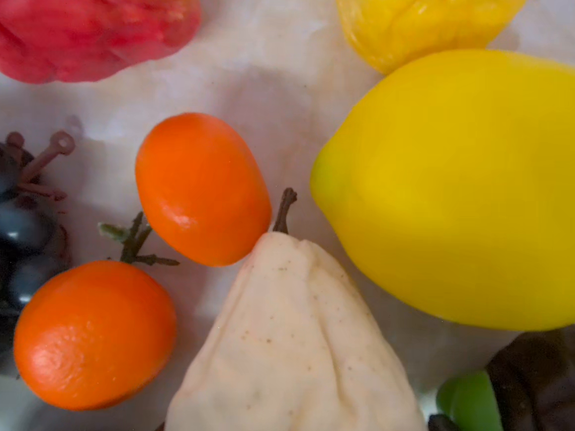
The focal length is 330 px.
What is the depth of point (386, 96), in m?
0.076
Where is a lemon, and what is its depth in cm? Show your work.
Position in the image: (414, 10)
Opposite edges: (340, 18), (512, 18)
Size in pixels = 512 − 340 = 172 px
True size ≈ 4.7 cm
Depth = focal length × true size / size in pixels = 330 × 4.7 / 172 = 9.0 cm
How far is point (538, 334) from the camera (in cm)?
9.6
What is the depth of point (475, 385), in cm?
9.1
